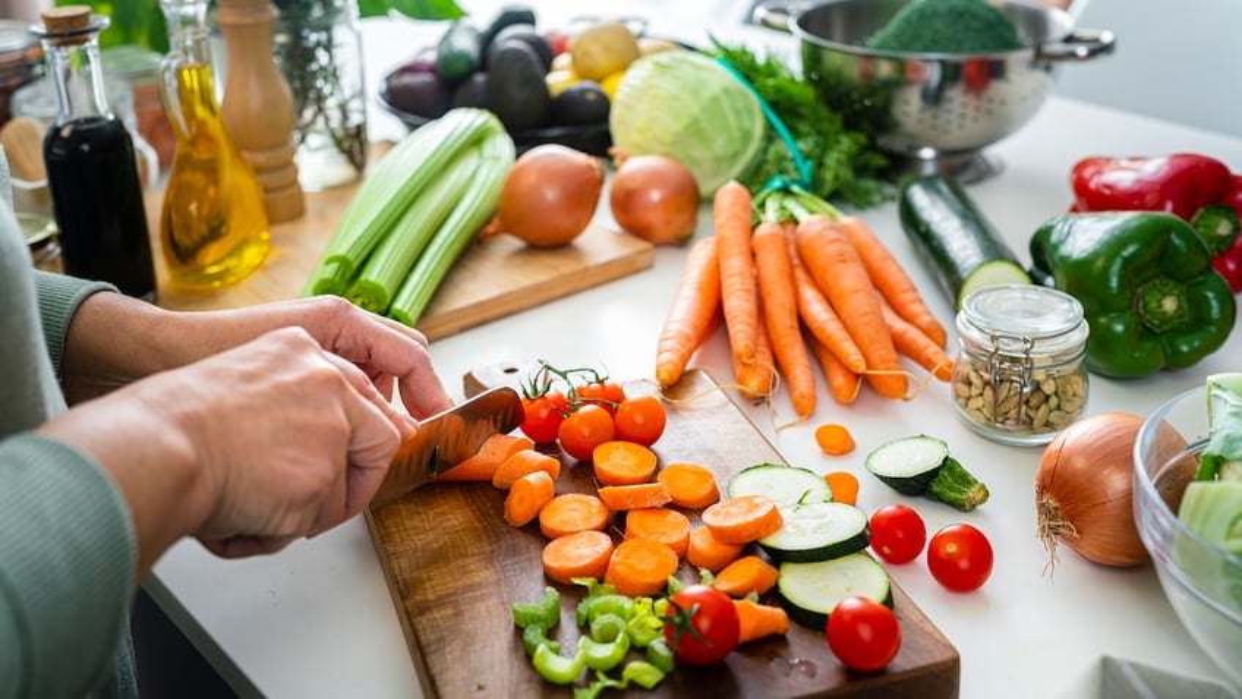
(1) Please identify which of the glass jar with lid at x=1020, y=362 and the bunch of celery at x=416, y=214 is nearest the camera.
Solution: The glass jar with lid.
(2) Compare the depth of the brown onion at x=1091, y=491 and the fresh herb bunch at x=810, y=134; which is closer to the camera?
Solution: The brown onion.
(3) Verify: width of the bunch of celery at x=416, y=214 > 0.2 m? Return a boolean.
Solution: False
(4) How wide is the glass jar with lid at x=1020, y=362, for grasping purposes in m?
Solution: About 0.08 m.
